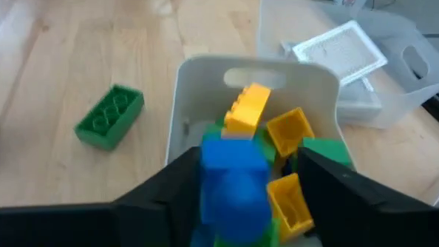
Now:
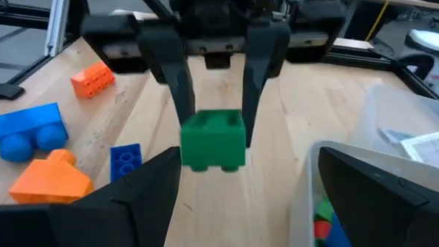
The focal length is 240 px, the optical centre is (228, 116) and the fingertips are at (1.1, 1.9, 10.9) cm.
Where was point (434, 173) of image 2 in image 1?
[314, 70]
